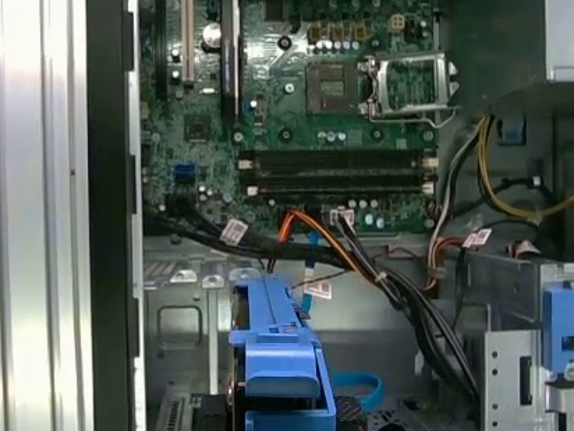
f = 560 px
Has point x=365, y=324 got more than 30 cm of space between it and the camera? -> yes
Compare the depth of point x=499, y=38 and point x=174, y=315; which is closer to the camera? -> point x=499, y=38
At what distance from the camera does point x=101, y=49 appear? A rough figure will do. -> 28 cm
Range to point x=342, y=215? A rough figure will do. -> 43 cm
